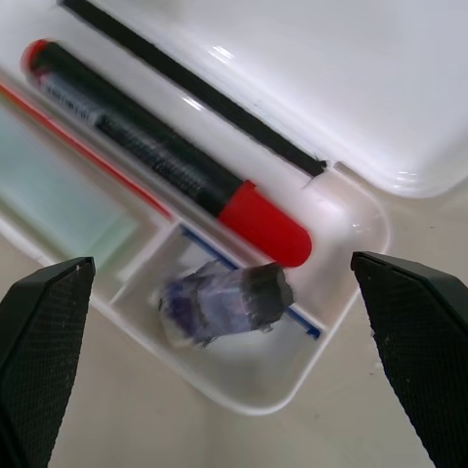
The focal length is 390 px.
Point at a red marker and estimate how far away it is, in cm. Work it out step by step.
Pixel: (232, 199)
Opposite edges: (26, 52), (309, 254)
Span in the image = sqrt((309 - 26)**2 + (254 - 52)**2) = 348 px
Real span ~ 13.8 cm
Distance from the camera = focal length * real span / span in the image = 390 * 13.8 / 348 = 15.5 cm
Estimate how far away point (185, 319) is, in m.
0.125
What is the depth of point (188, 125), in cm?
15.7
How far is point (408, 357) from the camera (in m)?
0.076
